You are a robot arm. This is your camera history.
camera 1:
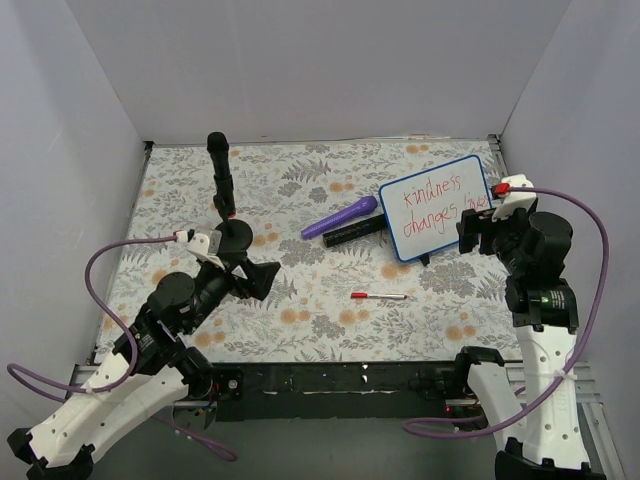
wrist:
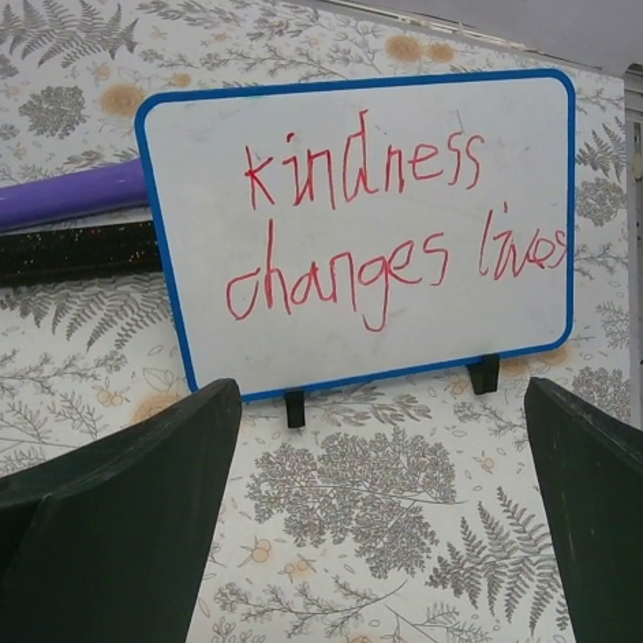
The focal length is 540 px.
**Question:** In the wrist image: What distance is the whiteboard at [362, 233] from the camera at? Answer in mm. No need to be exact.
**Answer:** Around 377 mm.

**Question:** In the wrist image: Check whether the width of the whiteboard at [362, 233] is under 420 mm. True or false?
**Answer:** true

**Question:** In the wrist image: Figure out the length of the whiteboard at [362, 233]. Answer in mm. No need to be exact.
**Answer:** Estimated 297 mm.

